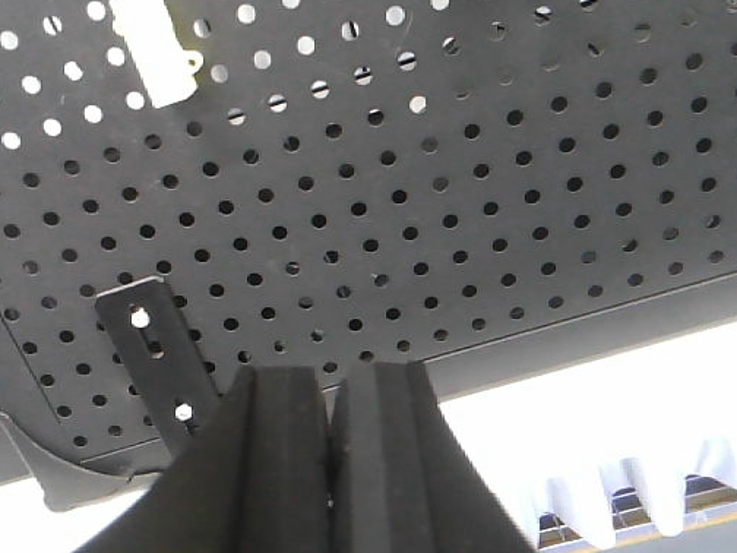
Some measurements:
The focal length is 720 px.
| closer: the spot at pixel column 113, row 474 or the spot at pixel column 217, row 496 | spot at pixel column 217, row 496 |
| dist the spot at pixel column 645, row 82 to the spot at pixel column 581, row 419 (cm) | 13.5 |
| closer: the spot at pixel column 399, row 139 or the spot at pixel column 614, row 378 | spot at pixel column 399, row 139 |
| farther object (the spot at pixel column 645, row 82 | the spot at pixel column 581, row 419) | spot at pixel column 581, row 419 |
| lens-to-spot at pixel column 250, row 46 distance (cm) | 24.4 |
